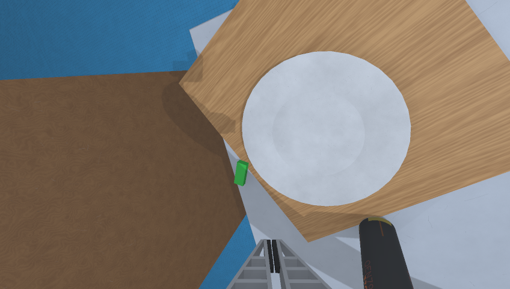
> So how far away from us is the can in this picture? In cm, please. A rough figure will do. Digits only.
27
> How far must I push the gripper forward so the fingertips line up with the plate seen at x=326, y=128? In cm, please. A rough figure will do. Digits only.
20
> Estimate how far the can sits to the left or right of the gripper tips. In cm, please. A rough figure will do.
right by 15
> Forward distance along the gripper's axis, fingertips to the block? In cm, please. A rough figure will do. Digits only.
27
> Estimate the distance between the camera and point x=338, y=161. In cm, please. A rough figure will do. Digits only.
32
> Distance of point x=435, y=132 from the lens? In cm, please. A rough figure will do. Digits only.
27
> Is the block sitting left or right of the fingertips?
left
